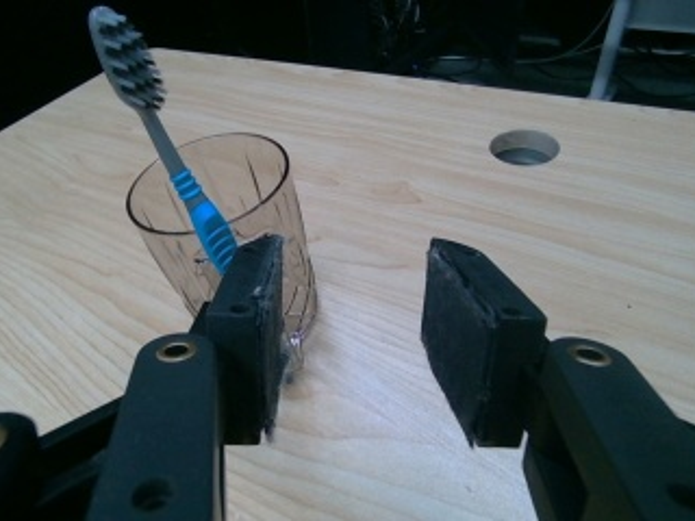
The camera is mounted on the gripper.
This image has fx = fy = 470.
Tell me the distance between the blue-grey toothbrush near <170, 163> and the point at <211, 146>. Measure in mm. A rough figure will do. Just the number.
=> 82
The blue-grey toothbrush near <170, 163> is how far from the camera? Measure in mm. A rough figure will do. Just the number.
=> 162
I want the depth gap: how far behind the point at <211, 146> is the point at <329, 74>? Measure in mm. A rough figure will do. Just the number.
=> 271
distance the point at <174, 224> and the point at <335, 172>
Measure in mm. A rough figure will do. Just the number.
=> 166
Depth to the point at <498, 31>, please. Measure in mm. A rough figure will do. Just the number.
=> 1606
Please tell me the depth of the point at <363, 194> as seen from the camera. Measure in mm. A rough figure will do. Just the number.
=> 354
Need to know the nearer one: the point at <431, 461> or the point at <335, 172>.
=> point at <431, 461>
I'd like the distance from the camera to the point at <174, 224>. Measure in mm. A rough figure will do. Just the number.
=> 243
